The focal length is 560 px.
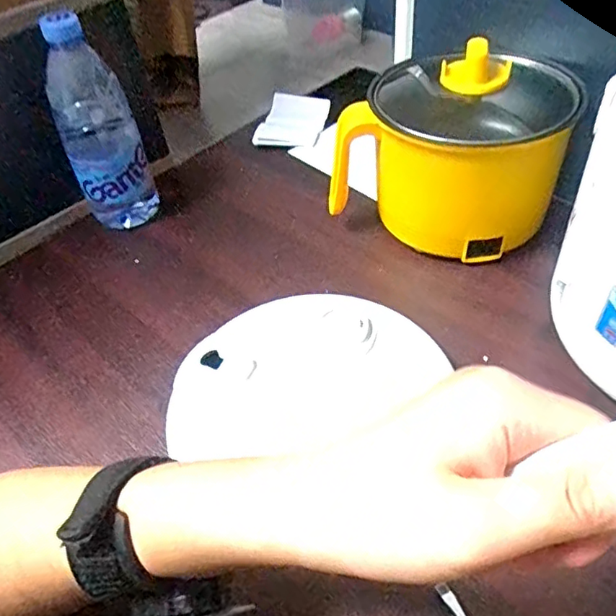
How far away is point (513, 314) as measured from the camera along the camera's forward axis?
0.461m

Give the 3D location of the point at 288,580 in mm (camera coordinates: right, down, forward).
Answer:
(-11, 150, 310)

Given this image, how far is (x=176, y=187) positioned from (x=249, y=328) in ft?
0.937

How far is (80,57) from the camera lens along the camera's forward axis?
0.489 metres

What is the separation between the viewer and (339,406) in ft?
1.296

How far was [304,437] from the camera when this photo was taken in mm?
389

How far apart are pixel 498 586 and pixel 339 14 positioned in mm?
815

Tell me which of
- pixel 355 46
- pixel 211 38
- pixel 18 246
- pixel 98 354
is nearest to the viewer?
pixel 18 246

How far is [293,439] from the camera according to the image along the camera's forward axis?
389 millimetres

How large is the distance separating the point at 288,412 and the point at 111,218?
1.016ft

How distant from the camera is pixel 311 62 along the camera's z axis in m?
0.937

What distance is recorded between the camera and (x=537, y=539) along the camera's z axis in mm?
155

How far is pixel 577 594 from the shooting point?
12.38 inches

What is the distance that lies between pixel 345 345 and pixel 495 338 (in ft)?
0.435

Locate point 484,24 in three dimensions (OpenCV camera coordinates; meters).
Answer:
(0.189, -0.304, 0.606)

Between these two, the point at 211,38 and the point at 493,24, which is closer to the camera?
the point at 493,24

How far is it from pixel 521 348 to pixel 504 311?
0.128 feet

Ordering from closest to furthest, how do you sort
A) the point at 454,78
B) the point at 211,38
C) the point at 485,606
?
1. the point at 485,606
2. the point at 454,78
3. the point at 211,38

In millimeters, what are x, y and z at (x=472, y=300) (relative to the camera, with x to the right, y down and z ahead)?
(142, -7, 485)

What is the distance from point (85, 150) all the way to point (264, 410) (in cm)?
31.4

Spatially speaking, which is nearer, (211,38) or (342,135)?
(342,135)

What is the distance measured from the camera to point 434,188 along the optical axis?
480 millimetres

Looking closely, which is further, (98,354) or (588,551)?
(98,354)
